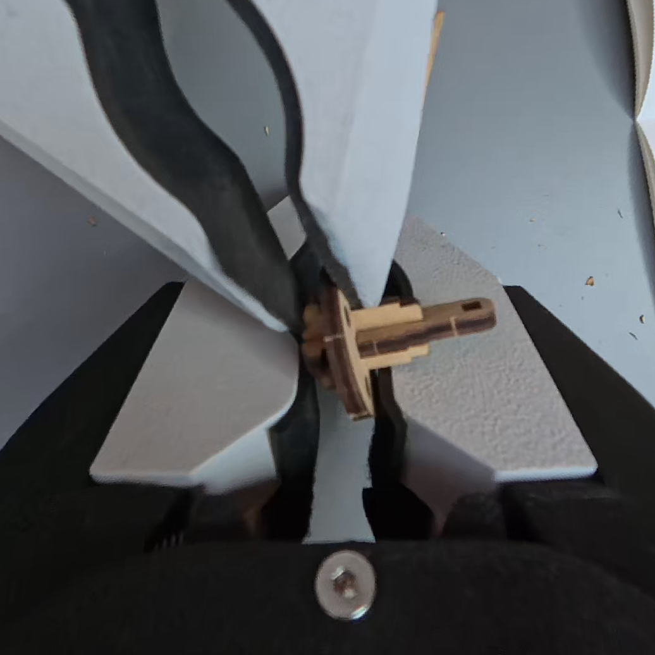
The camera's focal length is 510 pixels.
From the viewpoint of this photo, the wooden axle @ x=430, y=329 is eight centimetres away.
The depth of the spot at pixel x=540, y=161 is fifteen centimetres.
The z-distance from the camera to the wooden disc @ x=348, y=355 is seven centimetres.
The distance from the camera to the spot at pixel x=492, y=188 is fifteen centimetres.
